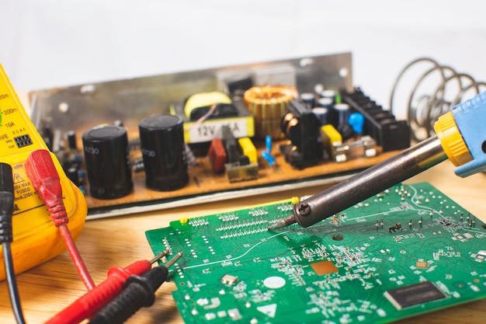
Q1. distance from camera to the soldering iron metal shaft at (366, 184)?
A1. Approximately 14.7 in.

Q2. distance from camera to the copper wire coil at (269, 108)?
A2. Approximately 19.1 in.

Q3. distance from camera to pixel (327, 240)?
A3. Approximately 15.6 in.

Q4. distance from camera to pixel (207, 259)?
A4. Approximately 15.2 in.

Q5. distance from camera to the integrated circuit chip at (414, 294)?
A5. Approximately 14.2 in.

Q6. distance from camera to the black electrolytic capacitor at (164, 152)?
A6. Approximately 17.0 in.

